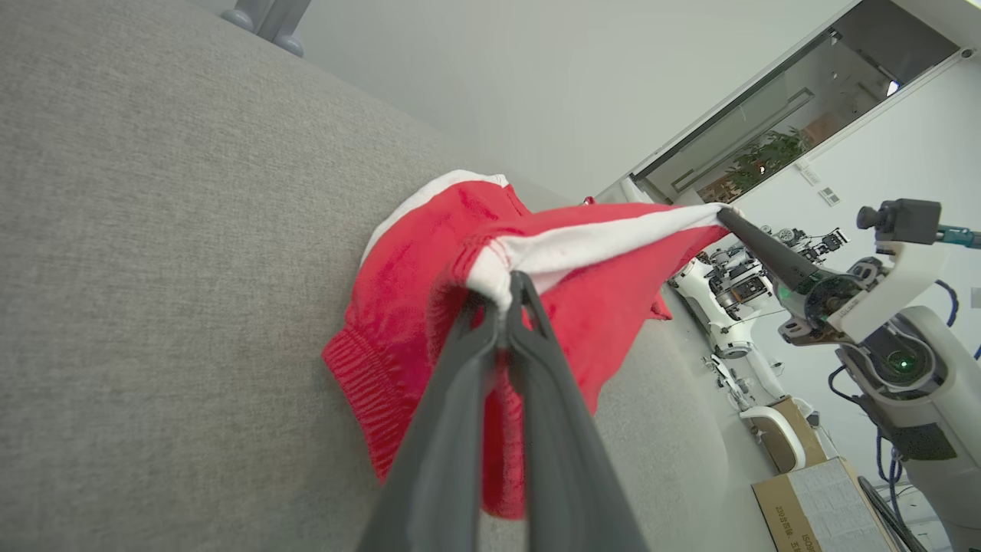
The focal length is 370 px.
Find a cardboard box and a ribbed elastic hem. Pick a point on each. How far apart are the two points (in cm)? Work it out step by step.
Cardboard box: at (822, 518), depth ≈ 128.6 cm
Ribbed elastic hem: at (362, 366), depth ≈ 16.1 cm
Offset in the image plane ≈ 155.3 cm
Depth offset = 128.6 - 16.1 = 112.5 cm
Straight-line distance = √(offset in the image plane² + depth offset²) = √(155.3² + 112.5²) = 191.8 cm
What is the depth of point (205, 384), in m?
0.128
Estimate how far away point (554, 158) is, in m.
0.991
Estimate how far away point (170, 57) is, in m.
0.196
